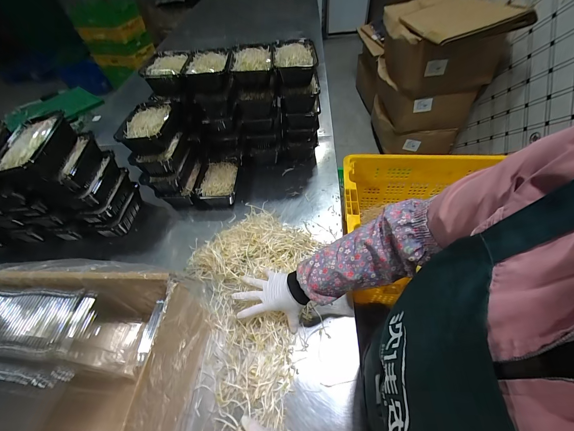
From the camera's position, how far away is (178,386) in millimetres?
452

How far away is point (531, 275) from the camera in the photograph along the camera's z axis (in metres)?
0.209

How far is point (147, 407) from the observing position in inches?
14.40

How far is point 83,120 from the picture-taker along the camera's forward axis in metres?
1.626

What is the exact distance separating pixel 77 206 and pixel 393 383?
77.0 centimetres

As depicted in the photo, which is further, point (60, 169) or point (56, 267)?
point (60, 169)

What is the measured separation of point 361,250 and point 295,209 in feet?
1.191

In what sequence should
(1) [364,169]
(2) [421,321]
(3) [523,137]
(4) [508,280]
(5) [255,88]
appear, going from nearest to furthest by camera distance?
(4) [508,280], (2) [421,321], (5) [255,88], (1) [364,169], (3) [523,137]

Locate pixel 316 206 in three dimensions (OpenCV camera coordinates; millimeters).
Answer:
(89, -27, 785)

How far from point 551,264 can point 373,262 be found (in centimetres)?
25.0

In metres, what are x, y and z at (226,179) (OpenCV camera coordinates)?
(-0.189, -0.110, 0.795)

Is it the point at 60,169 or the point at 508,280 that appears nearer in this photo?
the point at 508,280

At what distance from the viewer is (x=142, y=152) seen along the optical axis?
25.86 inches

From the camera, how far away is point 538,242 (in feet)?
0.709

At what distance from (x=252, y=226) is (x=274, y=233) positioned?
64 millimetres

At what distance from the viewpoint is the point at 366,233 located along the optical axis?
44.6 centimetres

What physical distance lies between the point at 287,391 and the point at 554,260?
0.468 metres

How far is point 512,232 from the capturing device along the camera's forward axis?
233mm

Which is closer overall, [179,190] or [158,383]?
[158,383]

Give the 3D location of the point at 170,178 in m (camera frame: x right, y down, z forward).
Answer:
(-0.329, -0.106, 0.723)

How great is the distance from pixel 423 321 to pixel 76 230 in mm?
873

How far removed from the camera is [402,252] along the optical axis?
0.388 meters

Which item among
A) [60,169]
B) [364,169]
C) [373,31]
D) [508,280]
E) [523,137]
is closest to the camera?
[508,280]
